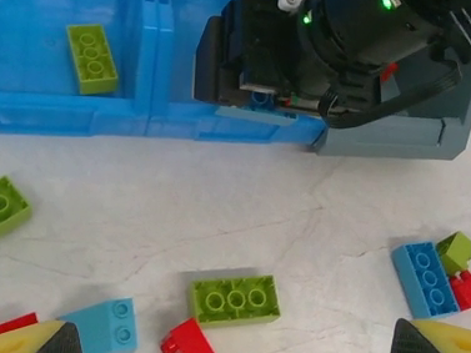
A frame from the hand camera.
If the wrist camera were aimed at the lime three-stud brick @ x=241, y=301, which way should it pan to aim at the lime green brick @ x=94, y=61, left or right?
left
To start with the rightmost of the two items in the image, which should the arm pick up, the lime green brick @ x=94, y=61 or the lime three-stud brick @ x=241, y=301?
the lime three-stud brick
